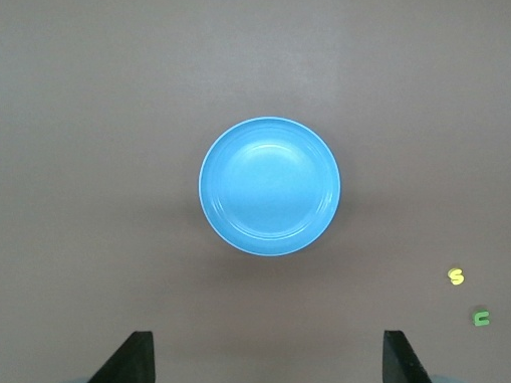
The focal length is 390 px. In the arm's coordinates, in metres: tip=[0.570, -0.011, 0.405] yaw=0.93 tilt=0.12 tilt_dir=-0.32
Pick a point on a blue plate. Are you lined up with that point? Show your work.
Blue plate: pixel (269, 186)
Where the gripper would land: (276, 180)
Offset right in the image ~ -0.011 m
Offset up in the image ~ -0.009 m
Image right, in the arm's axes = (cos(yaw), sin(yaw)) = (cos(0.93), sin(0.93)) = (0.598, 0.802)
Image up, in the arm's axes = (-sin(yaw), cos(yaw)) = (-0.802, 0.598)
Move = offset right * image right + offset up * image up = -0.011 * (0.598, 0.802) + (-0.009) * (-0.802, 0.598) = (0.001, -0.014) m
Target = tip + move = (0.570, -0.011) + (0.001, -0.014) = (0.571, -0.025) m
Length of the move = sqrt(0.001**2 + (-0.014)**2) = 0.014 m
Lined up (within 0.02 m)? 0.014 < 0.02, so yes
